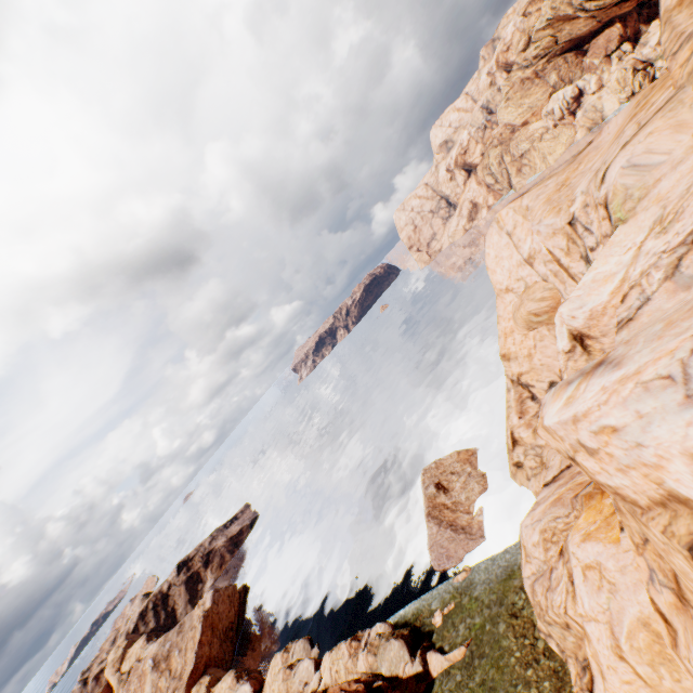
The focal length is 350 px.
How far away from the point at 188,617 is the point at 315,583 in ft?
93.8

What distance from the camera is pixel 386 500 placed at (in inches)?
1987

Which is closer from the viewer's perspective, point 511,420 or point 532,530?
point 532,530

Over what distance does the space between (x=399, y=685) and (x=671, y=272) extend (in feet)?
105

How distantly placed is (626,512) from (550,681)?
16829 millimetres

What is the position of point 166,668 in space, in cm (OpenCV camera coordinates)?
(-2875, 5137, 5525)

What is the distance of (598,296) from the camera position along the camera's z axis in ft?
44.7

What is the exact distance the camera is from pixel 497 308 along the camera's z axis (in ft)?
114

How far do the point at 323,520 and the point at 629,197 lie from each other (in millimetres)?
62879

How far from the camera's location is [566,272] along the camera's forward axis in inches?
884

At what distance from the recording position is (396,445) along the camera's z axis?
59656mm

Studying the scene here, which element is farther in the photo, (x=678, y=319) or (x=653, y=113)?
(x=653, y=113)

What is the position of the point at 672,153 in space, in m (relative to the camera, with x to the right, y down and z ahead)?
(12.67, -7.50, 13.45)

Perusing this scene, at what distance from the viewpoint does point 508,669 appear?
2098cm

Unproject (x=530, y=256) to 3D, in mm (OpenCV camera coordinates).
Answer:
(14409, -7098, 27203)

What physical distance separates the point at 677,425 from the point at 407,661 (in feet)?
102

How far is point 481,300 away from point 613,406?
73.5 metres

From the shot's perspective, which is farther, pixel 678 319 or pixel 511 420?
pixel 511 420

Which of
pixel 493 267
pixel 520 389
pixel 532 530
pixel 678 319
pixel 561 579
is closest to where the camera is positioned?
pixel 678 319

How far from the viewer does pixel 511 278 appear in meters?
30.7

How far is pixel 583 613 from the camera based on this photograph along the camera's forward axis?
15383 mm

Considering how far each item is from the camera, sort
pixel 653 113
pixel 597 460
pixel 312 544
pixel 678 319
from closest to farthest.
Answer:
pixel 678 319, pixel 597 460, pixel 653 113, pixel 312 544

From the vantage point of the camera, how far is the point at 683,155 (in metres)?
13.0
